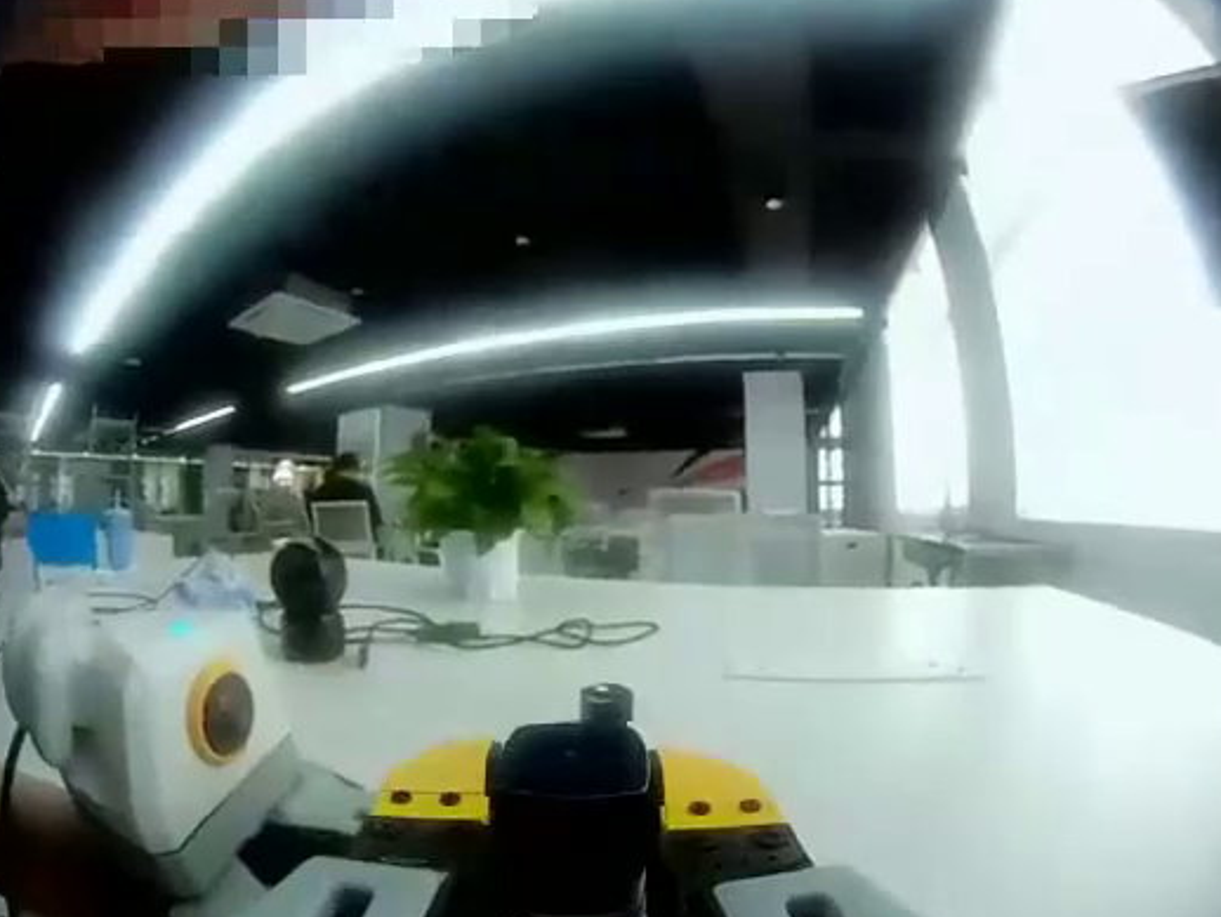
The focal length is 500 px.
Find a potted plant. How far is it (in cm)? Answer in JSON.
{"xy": [484, 489], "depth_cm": 87.1}
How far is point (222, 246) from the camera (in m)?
2.442
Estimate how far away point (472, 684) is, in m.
0.467
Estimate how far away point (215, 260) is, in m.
2.572
